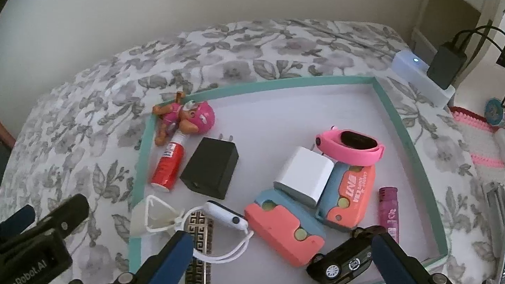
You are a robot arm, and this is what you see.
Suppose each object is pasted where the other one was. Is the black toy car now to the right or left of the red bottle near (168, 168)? Left
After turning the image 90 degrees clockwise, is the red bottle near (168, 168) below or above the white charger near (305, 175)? Above
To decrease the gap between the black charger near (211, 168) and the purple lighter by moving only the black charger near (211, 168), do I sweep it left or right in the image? Right
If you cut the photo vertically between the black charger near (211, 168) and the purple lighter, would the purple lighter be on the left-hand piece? No
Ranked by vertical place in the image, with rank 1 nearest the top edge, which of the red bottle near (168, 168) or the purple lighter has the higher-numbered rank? The purple lighter
